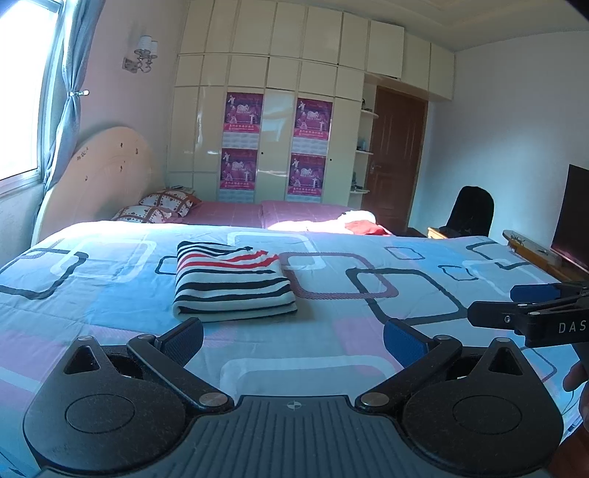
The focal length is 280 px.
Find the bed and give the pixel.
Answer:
[426, 328]

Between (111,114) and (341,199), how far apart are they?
104.20 inches

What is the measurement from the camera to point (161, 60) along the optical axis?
1.925m

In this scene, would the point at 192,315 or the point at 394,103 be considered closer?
the point at 192,315

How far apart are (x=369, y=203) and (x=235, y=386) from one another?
3.813 metres

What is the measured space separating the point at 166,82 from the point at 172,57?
0.298 m

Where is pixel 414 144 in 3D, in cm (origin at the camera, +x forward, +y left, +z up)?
(358.1, -179.6, 160.6)

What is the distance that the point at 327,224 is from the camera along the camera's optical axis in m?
2.003

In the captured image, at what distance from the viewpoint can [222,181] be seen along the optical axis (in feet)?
9.821

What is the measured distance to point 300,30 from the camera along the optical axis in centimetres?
232.4

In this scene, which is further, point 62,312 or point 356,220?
point 356,220

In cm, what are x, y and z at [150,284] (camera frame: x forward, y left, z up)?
(57.8, 32.7, -7.1)

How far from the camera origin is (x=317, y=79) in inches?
103.33

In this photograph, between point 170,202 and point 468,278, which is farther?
point 170,202

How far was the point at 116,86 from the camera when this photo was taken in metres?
1.371

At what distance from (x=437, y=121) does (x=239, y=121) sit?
2.697 meters

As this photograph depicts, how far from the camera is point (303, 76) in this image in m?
2.595

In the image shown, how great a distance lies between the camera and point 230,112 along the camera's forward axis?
267.7 cm
